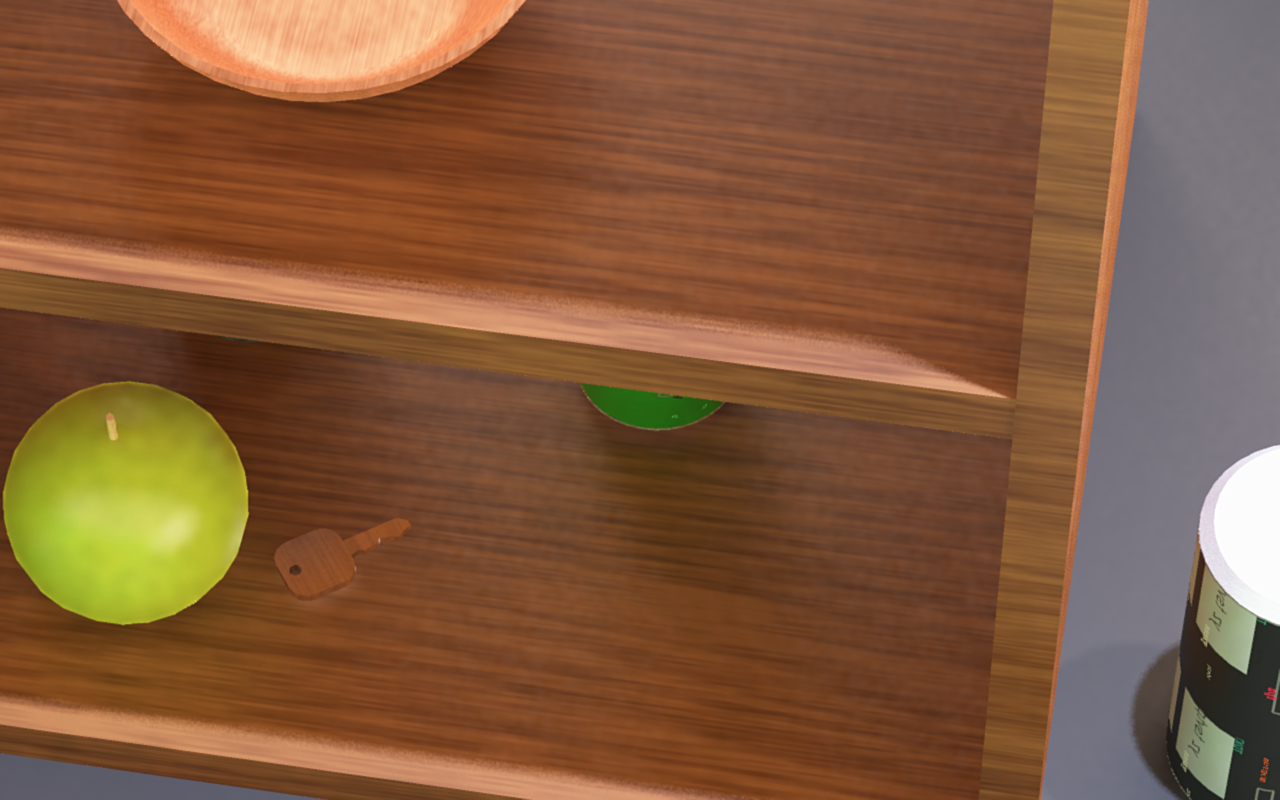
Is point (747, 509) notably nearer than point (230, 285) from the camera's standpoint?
No

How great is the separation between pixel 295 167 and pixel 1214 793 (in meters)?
0.355

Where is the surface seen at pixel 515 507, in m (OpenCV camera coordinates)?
(-0.040, 0.034, 1.374)

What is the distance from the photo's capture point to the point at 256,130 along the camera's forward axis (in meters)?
1.165

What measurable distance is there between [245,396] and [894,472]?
0.212 metres

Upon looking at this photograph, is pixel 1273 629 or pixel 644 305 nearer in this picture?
pixel 644 305

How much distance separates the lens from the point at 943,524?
1368mm

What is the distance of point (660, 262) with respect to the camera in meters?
1.136

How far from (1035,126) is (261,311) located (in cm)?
21.4

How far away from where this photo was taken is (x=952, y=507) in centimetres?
137.2

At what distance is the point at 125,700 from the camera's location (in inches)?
52.48

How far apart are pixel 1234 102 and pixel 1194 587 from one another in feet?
0.946

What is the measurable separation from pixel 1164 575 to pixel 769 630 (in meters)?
0.132

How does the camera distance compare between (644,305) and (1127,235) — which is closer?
(644,305)

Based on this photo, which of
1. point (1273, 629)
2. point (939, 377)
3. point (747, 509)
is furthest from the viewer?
point (747, 509)

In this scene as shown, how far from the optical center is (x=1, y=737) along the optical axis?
52.54 inches

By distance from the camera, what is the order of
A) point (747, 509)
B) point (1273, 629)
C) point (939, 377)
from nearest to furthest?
point (939, 377) → point (1273, 629) → point (747, 509)

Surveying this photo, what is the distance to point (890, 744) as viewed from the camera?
1.319 m

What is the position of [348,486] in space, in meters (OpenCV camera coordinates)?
(-0.093, 0.028, 1.380)

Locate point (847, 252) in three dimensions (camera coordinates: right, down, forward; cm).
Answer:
(5.5, -3.9, 113.7)

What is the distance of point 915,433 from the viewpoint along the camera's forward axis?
1.389 meters

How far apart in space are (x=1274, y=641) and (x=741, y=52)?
230 mm

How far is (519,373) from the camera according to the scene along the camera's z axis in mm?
1136
